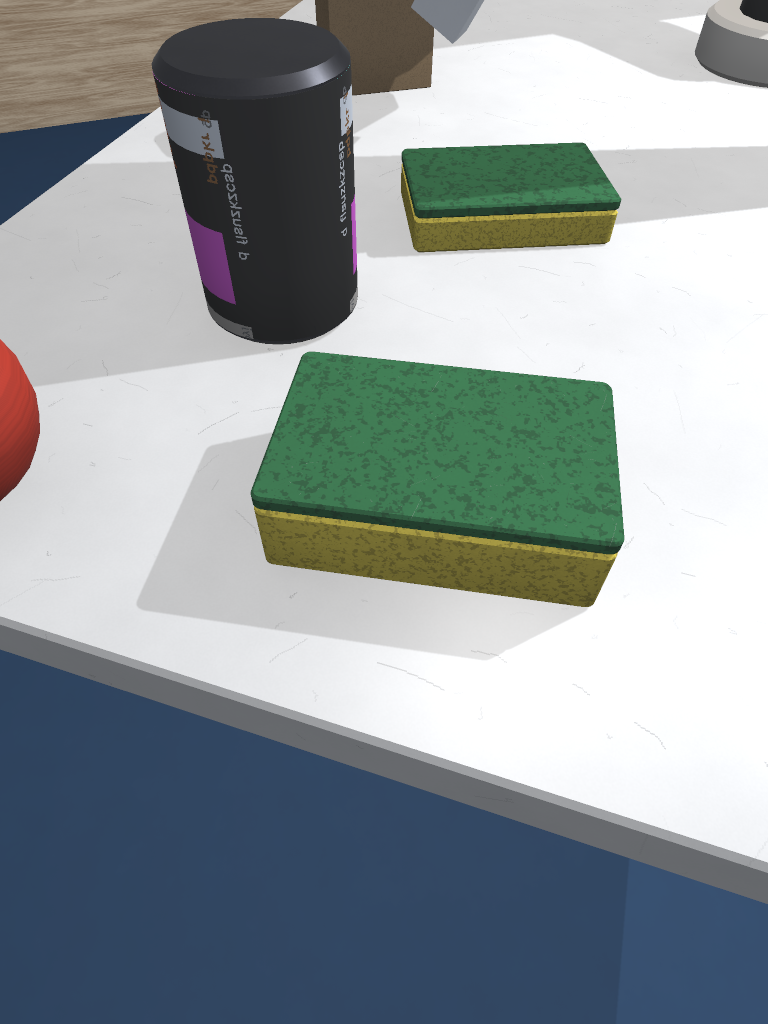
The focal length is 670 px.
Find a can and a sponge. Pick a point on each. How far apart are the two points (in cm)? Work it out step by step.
Can: at (265, 172), depth ≈ 24.7 cm
Sponge: at (506, 197), depth ≈ 35.0 cm
Difference across the image ≈ 11.5 cm
Depth difference = 35.0 - 24.7 = 10.3 cm
Straight-line distance = sqrt(difference across the image^2 + depth difference^2) = sqrt(11.5^2 + 10.3^2) = 15.4 cm
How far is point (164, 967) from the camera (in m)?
0.91
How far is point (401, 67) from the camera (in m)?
0.49
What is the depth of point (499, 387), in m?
0.24
